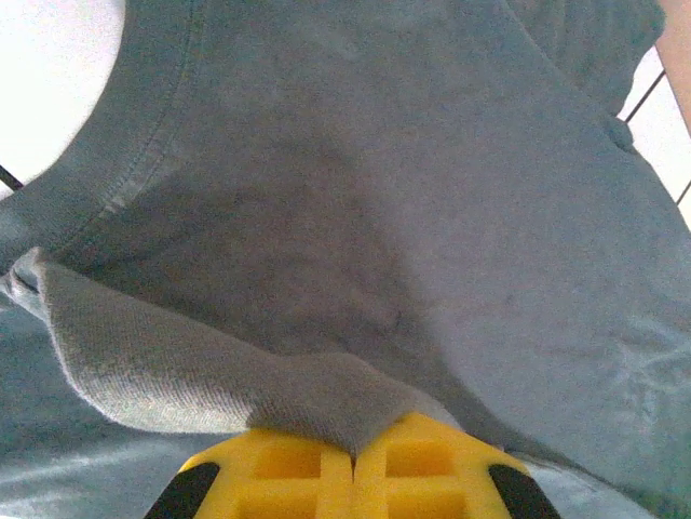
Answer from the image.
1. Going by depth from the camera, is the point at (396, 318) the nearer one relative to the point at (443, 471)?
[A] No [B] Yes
A
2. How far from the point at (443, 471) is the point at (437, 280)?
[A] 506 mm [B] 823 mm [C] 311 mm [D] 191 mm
D
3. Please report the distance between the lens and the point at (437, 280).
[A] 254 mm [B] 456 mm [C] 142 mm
A
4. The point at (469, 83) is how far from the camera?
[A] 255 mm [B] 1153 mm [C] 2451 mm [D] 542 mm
A
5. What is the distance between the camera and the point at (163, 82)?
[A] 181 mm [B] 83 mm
A
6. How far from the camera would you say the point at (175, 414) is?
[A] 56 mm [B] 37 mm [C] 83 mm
C
